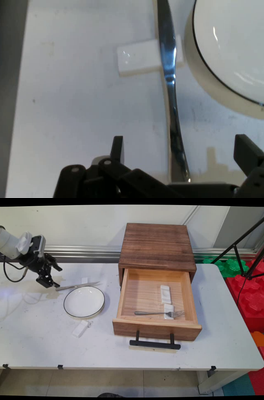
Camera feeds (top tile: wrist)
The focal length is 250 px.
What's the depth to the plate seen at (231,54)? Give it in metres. 0.260
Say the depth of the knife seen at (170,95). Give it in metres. 0.273
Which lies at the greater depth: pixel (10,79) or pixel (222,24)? pixel (10,79)
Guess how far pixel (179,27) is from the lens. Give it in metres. 0.289
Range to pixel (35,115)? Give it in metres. 0.315
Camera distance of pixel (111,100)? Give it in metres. 0.294
